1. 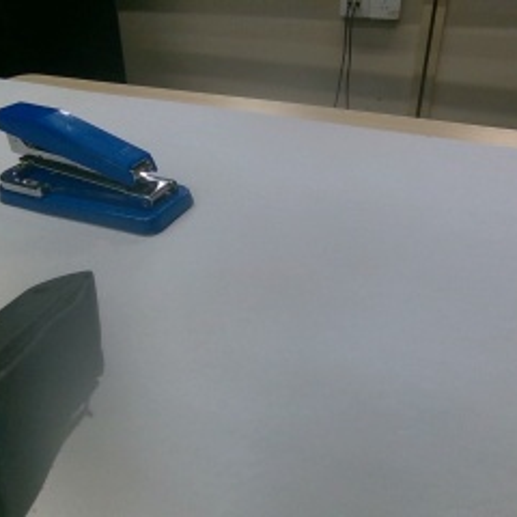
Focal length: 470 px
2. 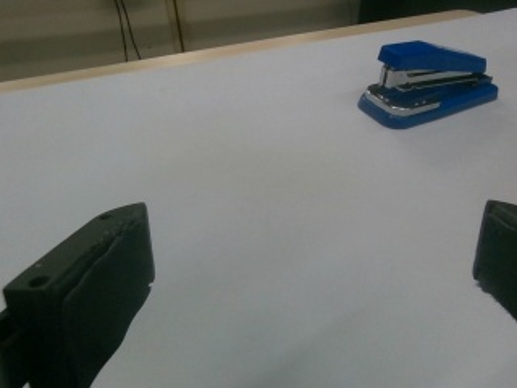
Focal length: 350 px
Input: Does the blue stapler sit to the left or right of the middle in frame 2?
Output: right
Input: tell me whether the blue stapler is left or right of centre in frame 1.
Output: left
